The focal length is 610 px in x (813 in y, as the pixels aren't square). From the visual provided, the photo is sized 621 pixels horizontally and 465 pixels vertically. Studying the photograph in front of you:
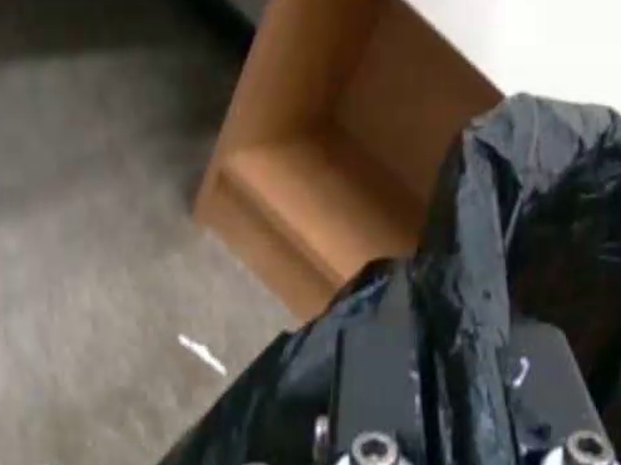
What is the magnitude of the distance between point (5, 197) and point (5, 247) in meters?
0.06

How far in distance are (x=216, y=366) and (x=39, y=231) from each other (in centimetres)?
18.3

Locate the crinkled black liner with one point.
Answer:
(586, 278)

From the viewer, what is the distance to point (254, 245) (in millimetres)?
707

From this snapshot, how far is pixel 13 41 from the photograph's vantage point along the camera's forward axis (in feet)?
2.50

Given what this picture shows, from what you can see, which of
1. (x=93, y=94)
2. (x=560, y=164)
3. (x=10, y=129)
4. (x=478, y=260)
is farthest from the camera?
(x=93, y=94)

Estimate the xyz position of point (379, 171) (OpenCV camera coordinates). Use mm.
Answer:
(105, -68, 914)

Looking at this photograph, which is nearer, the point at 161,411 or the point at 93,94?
the point at 161,411

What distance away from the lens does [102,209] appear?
64.7cm

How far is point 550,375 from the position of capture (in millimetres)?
101

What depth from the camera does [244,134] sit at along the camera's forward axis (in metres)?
0.70

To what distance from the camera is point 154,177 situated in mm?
732

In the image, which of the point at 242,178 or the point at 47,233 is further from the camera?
the point at 242,178

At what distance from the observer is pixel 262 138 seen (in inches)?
29.71

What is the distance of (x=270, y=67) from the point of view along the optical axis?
2.224 ft

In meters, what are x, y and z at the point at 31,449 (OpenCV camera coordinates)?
(-0.195, 0.116, 0.444)

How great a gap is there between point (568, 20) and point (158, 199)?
17.64 inches

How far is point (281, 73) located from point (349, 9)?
139 mm
